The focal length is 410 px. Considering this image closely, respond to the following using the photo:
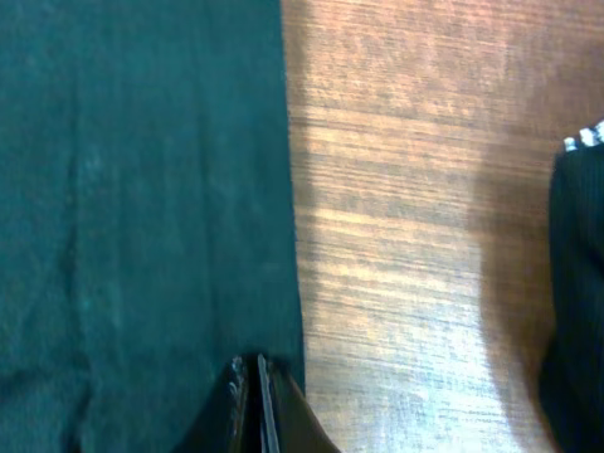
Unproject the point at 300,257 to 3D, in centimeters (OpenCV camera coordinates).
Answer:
(-0.1, 0.8, 10.4)

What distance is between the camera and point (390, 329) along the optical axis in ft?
0.344

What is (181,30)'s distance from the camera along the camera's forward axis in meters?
0.107

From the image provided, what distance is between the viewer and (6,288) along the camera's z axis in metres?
0.096

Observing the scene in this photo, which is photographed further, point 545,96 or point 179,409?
point 545,96

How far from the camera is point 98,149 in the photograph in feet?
0.336

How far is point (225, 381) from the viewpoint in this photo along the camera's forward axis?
0.249 ft

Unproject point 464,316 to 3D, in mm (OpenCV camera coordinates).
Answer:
(41, 23, 108)

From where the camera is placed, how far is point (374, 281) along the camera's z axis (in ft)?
0.347

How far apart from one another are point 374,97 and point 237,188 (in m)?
0.044

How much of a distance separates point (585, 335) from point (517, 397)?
0.026 metres

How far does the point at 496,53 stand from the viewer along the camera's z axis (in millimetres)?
117

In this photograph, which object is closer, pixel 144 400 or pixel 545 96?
pixel 144 400

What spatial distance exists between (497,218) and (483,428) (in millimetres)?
53

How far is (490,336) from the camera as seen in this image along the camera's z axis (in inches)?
4.25

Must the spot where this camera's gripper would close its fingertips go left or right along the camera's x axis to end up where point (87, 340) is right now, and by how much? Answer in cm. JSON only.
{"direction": "left", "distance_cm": 4.4}

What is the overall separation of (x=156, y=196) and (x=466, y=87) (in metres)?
0.088

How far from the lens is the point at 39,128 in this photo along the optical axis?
102mm

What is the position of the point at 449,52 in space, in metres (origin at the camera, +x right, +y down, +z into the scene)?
(0.040, -0.048, 0.116)

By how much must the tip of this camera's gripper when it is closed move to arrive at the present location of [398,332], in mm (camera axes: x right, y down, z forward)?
(33, -8, 11)

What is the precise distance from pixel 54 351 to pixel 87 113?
0.062 metres

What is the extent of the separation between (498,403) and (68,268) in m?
0.113

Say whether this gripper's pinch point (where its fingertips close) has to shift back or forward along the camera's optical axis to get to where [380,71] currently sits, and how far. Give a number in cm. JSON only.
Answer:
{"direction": "forward", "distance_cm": 1.8}

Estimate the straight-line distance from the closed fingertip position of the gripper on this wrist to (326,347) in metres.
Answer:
0.018

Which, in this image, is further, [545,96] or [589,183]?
[545,96]
